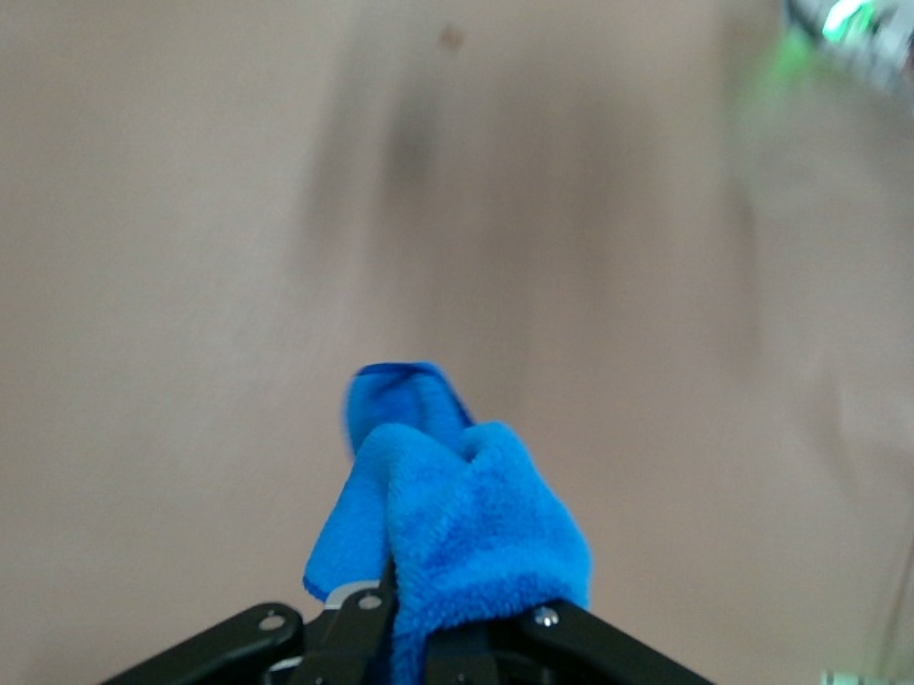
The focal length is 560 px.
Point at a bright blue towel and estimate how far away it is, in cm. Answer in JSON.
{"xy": [446, 493], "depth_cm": 13.4}
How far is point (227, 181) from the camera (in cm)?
47.4
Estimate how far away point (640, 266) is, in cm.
59.1
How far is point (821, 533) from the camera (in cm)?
56.6
